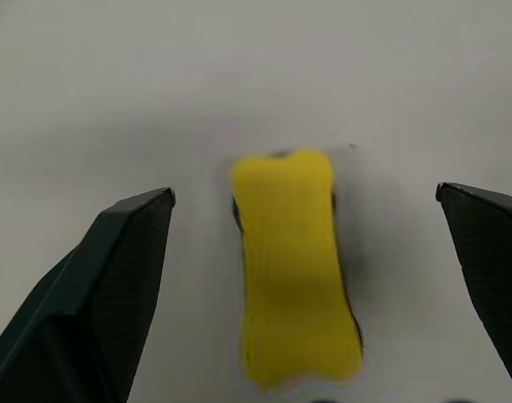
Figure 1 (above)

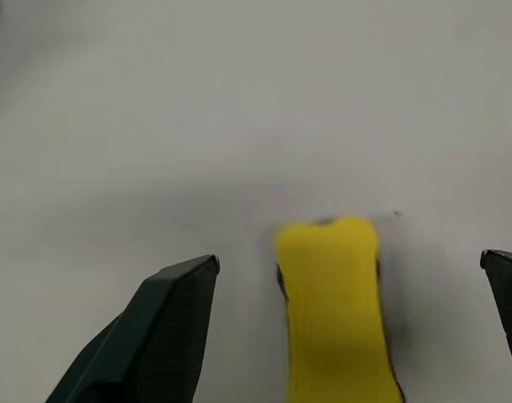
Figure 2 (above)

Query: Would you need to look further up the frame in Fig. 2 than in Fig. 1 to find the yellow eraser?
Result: no
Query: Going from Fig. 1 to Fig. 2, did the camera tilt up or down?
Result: up
